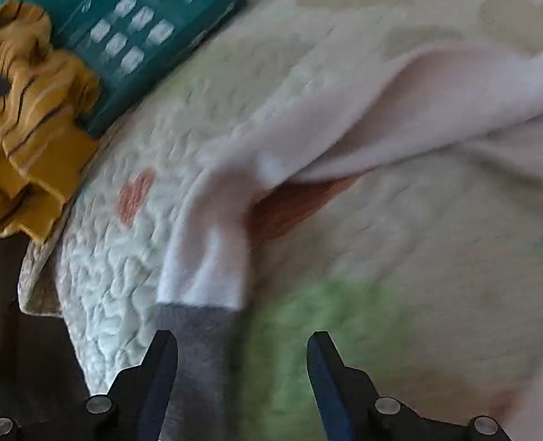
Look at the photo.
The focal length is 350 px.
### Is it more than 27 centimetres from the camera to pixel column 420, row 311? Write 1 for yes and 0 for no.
0

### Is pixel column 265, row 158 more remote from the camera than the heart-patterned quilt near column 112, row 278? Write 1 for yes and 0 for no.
0

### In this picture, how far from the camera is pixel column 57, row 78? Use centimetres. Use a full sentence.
Pixel column 57, row 78 has a depth from the camera of 24.9 centimetres.

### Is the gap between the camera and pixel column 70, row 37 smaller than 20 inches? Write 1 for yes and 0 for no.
1

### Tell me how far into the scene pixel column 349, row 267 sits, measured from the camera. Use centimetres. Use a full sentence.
The range from the camera to pixel column 349, row 267 is 14.9 centimetres.

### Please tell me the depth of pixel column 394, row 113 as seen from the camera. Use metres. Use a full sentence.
Pixel column 394, row 113 has a depth from the camera of 0.151 metres.

